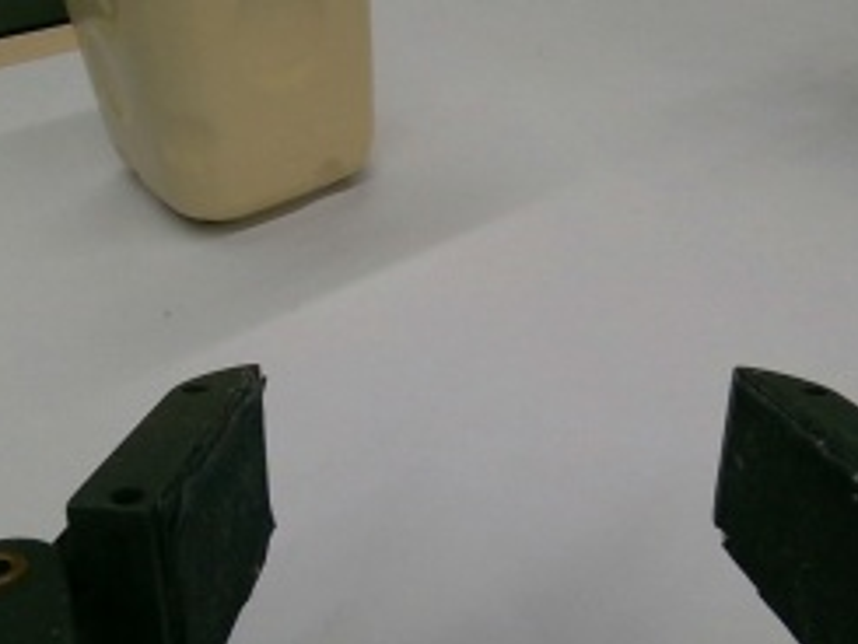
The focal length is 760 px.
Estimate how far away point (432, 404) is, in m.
0.21
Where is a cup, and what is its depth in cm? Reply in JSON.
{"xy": [229, 96], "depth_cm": 23.2}
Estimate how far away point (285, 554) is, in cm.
17.4
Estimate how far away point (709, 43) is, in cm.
39.6
